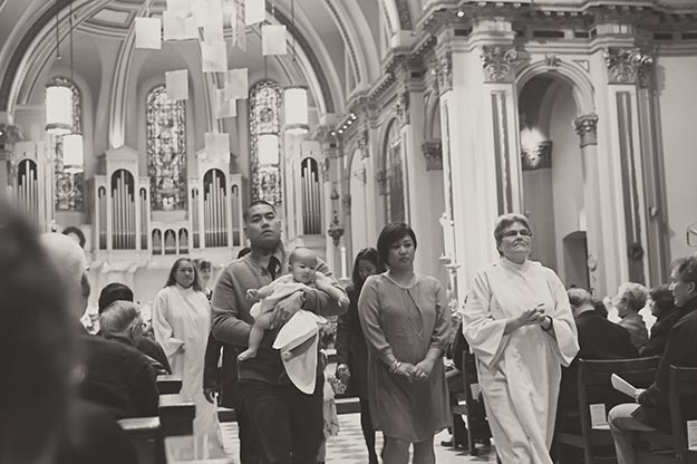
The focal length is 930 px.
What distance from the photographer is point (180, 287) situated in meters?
7.67

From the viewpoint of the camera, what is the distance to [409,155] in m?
17.6

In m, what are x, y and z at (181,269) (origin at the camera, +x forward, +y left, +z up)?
(7.53, 1.35, -0.30)

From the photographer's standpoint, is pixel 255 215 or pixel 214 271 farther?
pixel 214 271

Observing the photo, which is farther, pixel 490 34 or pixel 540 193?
pixel 540 193

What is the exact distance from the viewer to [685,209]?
15516mm

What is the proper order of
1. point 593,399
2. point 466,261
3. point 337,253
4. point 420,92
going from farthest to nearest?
point 337,253 → point 420,92 → point 466,261 → point 593,399

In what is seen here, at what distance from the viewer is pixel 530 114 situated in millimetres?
17906

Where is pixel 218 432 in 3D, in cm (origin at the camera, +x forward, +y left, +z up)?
(751, 105, -162)

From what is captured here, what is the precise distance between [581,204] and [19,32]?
13.5 meters

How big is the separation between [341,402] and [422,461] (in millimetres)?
7146

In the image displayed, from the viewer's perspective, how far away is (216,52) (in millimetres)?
10438

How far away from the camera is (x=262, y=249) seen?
4.58 m

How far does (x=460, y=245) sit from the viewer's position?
1459 centimetres

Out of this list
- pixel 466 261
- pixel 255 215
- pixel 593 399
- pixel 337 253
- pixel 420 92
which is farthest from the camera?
pixel 337 253

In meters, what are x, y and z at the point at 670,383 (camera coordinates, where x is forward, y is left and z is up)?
(4.16, -1.44, -0.68)

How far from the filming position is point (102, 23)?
979 inches

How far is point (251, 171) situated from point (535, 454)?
2325 centimetres

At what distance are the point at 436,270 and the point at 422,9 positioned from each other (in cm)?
485

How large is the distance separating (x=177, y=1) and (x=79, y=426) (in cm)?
1002

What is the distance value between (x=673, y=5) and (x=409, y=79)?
15.9ft

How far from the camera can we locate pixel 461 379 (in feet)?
25.5

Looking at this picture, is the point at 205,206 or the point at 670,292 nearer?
the point at 670,292
